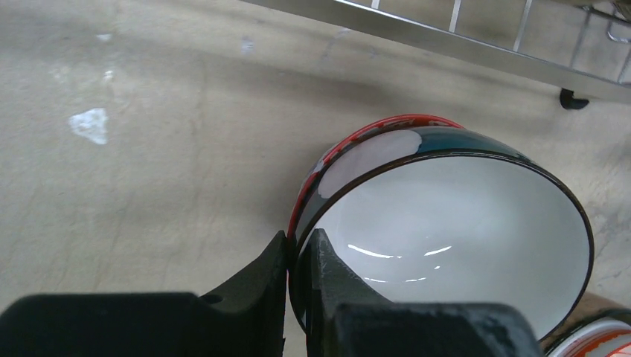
* **distance camera to point (537, 258):** 13.0 cm
* **shallower of point (111, 169) and point (537, 248):** point (537, 248)
* **distance between point (537, 248) and point (129, 239):** 19.7 cm
